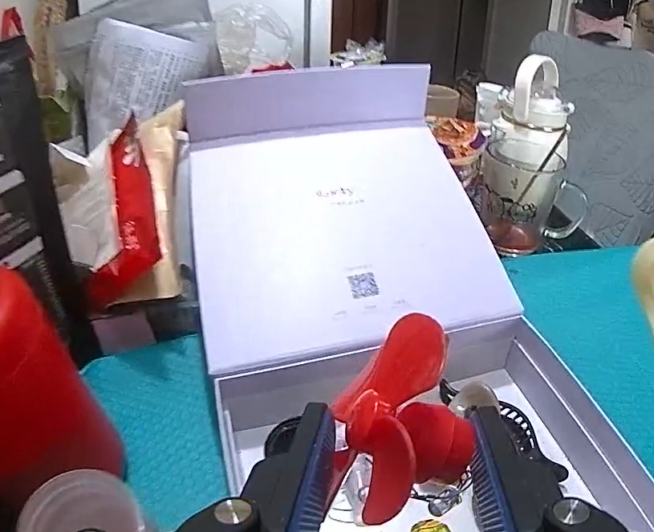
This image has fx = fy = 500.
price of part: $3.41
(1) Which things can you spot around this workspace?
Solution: Open white box, red propeller-like part, gripper jaws, glass mug, packets, teal cloth
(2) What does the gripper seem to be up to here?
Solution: It seems to be picking up or placing a red propeller-like part over an open box.
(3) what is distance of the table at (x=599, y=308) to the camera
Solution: Looks like 411 mm.
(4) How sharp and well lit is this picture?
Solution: Brightly lit but a bit soft and grainy
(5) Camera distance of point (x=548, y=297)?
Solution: About 425 mm.
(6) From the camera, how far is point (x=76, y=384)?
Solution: 265 mm or so.
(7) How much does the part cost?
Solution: $3.41
